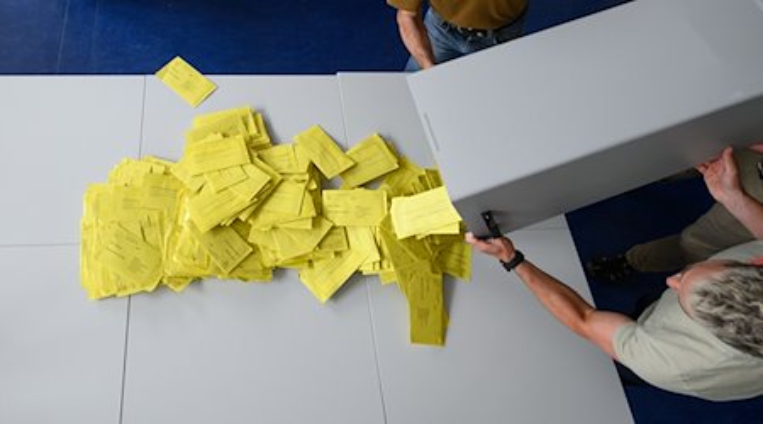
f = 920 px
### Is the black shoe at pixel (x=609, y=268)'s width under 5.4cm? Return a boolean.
False

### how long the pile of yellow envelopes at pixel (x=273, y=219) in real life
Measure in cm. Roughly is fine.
Approximately 129cm

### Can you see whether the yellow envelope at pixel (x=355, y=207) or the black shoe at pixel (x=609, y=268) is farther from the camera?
The black shoe

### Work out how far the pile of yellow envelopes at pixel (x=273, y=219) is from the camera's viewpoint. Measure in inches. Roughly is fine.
Approximately 123in

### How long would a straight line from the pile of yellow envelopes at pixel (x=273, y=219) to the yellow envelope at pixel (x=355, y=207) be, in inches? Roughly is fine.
Approximately 11in

